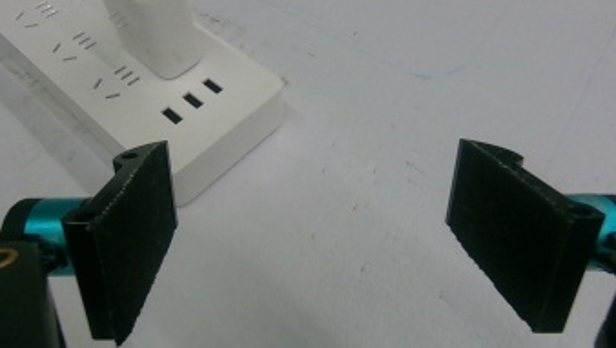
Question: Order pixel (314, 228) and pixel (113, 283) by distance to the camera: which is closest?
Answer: Pixel (113, 283).

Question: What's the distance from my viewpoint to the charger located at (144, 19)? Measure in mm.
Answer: 180 mm.

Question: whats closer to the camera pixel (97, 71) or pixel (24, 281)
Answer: Pixel (24, 281).

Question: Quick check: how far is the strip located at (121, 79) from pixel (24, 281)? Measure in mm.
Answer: 170 mm.

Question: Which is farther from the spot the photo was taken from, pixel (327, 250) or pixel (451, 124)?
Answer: Pixel (451, 124).

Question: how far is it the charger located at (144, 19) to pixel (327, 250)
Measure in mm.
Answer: 140 mm.

